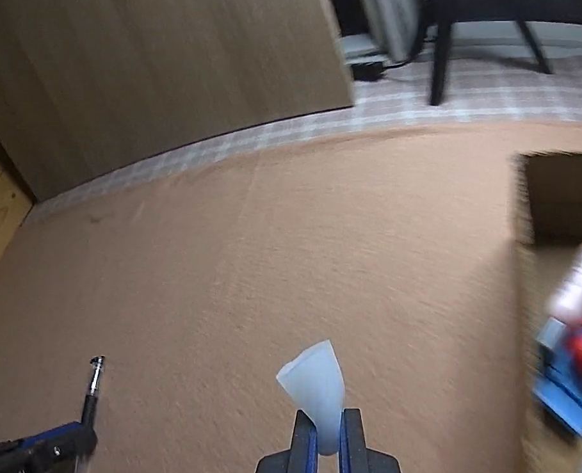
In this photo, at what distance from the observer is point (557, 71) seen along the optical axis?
33.2 cm

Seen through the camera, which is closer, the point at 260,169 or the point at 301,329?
the point at 301,329

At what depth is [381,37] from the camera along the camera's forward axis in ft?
1.404

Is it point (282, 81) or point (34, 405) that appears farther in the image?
point (282, 81)

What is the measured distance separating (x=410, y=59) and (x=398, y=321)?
1.115 ft

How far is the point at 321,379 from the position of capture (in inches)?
4.15

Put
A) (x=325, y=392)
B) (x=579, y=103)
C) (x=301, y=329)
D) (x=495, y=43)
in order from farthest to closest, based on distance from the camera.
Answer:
(x=495, y=43)
(x=579, y=103)
(x=301, y=329)
(x=325, y=392)

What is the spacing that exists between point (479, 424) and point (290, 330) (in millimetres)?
126

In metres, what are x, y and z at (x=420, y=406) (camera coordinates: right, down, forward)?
(0.066, 0.085, 0.180)

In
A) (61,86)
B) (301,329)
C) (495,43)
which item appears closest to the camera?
(301,329)

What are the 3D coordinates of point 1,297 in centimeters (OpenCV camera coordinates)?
(-42.5, 6.1, 46.1)

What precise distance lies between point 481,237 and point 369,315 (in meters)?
0.089

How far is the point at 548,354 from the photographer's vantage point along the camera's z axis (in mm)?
152

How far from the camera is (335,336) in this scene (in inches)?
8.87

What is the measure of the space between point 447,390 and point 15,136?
67.1cm

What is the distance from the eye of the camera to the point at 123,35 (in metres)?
0.383

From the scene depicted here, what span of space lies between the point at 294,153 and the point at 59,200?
423 millimetres

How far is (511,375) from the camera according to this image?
0.560 feet

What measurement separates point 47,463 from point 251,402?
13.8cm

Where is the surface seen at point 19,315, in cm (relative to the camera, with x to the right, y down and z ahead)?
(-34.3, 7.7, 40.4)

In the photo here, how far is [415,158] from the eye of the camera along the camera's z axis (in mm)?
299

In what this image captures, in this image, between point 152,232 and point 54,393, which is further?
point 152,232

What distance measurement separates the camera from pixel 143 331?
0.952 ft
